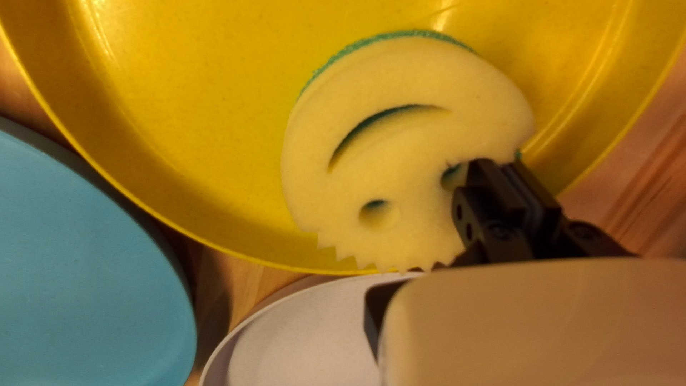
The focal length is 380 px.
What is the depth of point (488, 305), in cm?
7.0
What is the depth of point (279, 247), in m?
0.195
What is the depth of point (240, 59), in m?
0.161
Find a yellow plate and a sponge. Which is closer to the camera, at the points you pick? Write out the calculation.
Yellow plate: at (168, 79), depth ≈ 16.4 cm
Sponge: at (408, 109), depth ≈ 14.3 cm
Depths: 14.3 < 16.4
Closer: sponge
